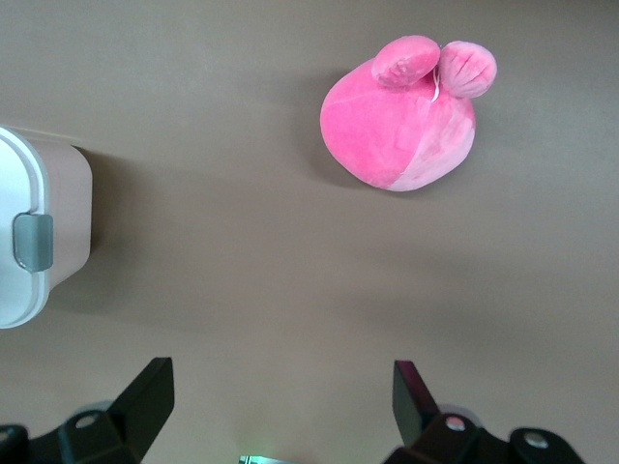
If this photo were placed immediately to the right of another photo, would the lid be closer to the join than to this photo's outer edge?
yes

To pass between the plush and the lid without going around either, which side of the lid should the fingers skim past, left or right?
right

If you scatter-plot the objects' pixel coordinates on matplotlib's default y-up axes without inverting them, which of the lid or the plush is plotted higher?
the lid

